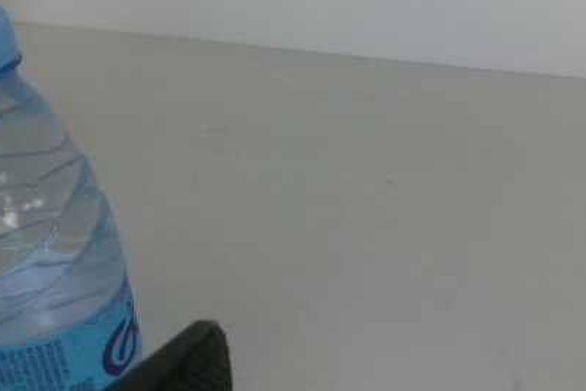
[request] How far would the fingers have to move in a straight line to touch the label at (28, 378) in centimeters? A rough figure will do. Number only.
[reply] 17
[request] Compute the distance along the gripper's forward axis from the finger tips to the bottle. (in centimeters) A rough figure will do. Number only.
[reply] 9
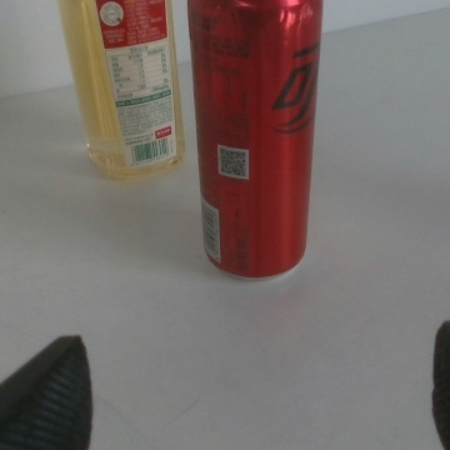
[request] How far would the fingers have to move in a straight line to touch the can at (255, 36) in centimeters? A rough figure will do. Number only.
[reply] 14
[request] Compute the distance along the gripper's forward axis from the finger tips to the yellow-liquid bottle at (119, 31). (in centimeters) A rough figure will do. Number only.
[reply] 24
